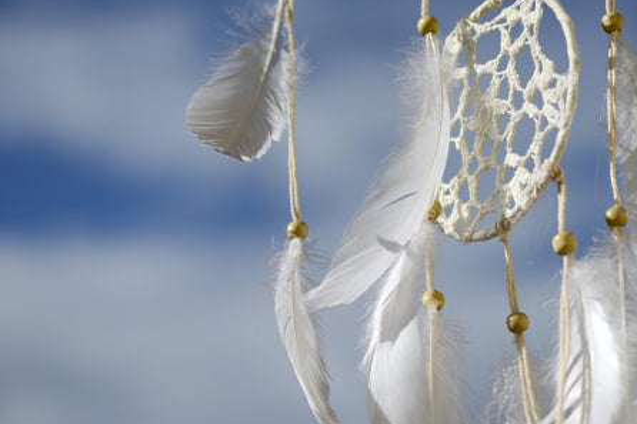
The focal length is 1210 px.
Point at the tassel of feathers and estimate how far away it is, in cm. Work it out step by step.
Pixel: (397, 186)
Edges: (343, 303), (446, 60)
Size in pixels = √((446 − 343)² + (303 − 60)²) = 264 px
Real size ≈ 9.4 cm
Distance from the camera = focal length × real size / size in pixels = 1210 × 9.4 / 264 = 43.1 cm
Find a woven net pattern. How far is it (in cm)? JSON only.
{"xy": [506, 112], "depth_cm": 44.0}
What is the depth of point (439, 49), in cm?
44.5
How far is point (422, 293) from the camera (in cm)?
43.6
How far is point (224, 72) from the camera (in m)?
0.467
